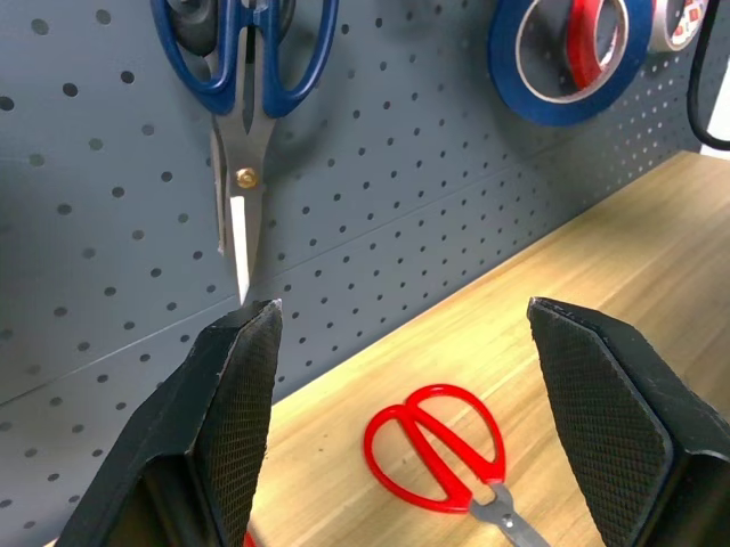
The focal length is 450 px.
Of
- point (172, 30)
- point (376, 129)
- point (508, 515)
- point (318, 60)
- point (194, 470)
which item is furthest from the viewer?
point (376, 129)

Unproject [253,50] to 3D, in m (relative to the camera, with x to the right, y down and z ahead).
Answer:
(-0.047, -0.099, 0.195)

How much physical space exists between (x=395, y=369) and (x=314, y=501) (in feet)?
0.381

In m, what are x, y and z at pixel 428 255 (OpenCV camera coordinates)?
(0.058, -0.018, 0.394)

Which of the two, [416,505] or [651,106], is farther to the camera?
[651,106]

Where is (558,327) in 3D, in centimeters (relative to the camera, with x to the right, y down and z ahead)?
(4.1, 1.1, 9.3)

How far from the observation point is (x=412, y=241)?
0.376 metres

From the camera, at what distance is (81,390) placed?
267 millimetres

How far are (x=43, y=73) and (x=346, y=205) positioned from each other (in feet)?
0.599

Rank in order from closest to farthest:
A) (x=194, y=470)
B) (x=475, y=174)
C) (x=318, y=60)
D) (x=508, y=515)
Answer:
1. (x=194, y=470)
2. (x=318, y=60)
3. (x=508, y=515)
4. (x=475, y=174)

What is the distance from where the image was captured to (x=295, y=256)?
1.032 feet

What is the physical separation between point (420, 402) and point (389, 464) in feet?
0.171

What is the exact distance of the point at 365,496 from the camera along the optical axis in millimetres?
275

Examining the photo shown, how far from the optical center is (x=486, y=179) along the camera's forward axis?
399 mm

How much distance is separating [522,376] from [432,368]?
2.61 inches

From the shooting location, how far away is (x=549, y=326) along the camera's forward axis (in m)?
0.097

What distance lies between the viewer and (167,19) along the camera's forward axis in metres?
0.175

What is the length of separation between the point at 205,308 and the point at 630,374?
26.3 centimetres

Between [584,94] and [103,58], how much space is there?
1.015 feet

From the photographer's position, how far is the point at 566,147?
0.447 m

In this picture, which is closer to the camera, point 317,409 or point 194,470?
point 194,470

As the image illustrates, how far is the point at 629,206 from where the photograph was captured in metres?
0.488

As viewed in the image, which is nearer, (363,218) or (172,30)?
(172,30)
